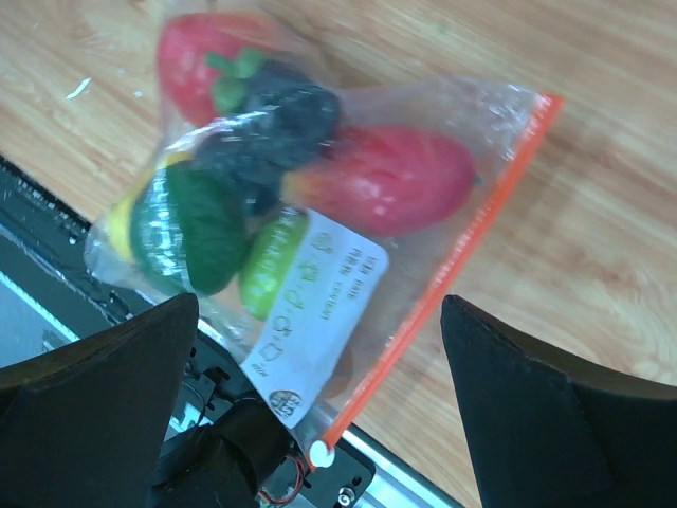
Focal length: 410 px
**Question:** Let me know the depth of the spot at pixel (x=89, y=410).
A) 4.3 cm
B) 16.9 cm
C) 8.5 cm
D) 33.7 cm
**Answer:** C

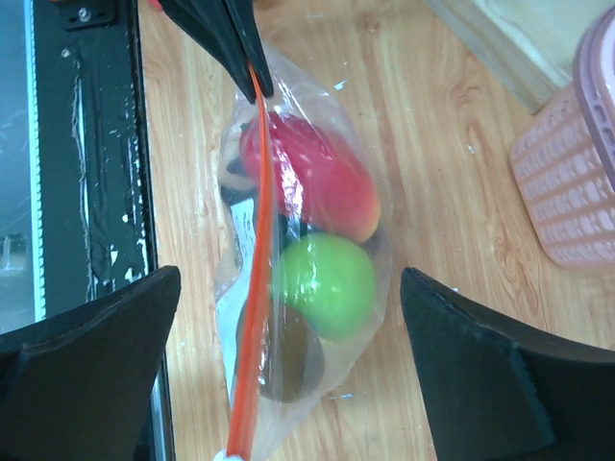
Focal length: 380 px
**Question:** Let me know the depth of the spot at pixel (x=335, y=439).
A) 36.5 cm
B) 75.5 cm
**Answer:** A

